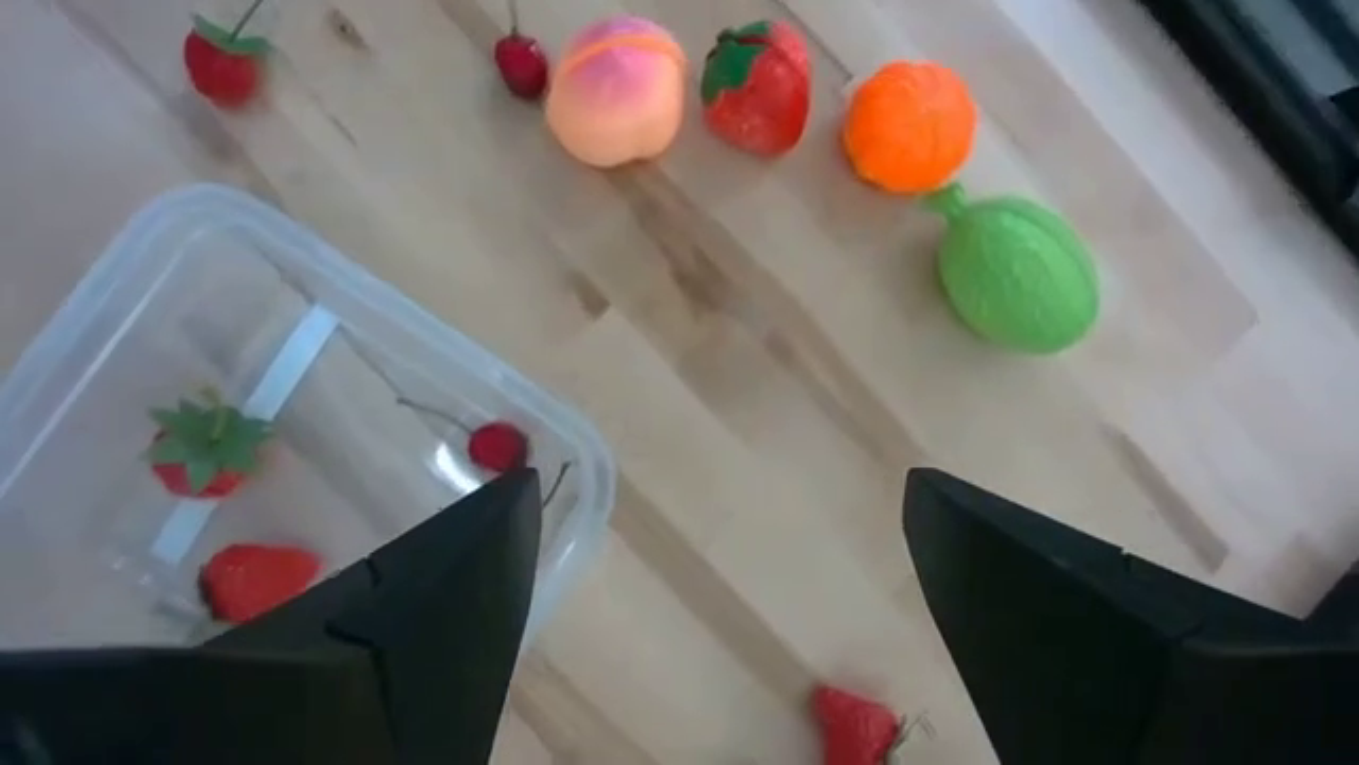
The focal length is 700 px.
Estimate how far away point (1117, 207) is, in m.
0.314
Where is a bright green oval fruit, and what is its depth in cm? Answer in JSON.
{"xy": [1016, 266], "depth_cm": 26.6}
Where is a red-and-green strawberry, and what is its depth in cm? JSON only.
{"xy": [757, 73], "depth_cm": 25.5}
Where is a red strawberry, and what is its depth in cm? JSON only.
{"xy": [257, 574], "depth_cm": 25.0}
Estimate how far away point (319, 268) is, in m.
0.275
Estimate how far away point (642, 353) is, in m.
0.289
